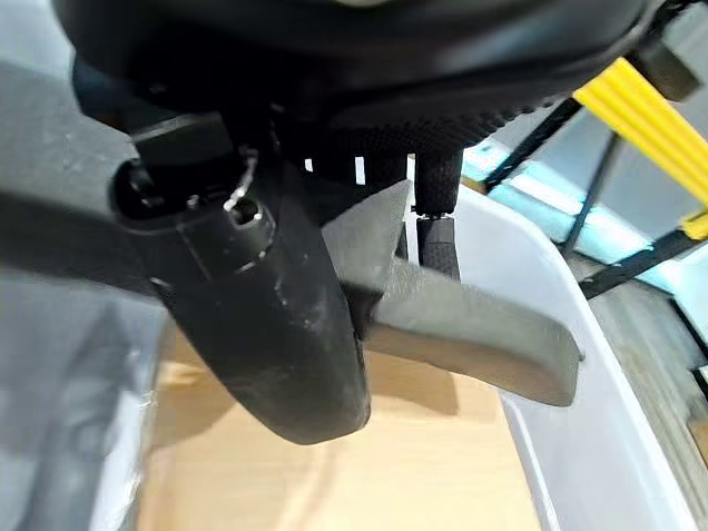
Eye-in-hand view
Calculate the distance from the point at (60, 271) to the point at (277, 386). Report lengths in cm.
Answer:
4.7 centimetres
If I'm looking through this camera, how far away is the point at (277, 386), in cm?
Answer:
7.0 centimetres
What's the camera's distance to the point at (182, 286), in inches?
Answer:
2.1 inches
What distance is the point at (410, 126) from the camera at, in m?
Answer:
0.066 metres
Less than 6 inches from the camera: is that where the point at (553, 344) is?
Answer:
Yes
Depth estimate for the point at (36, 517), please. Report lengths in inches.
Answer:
5.7 inches
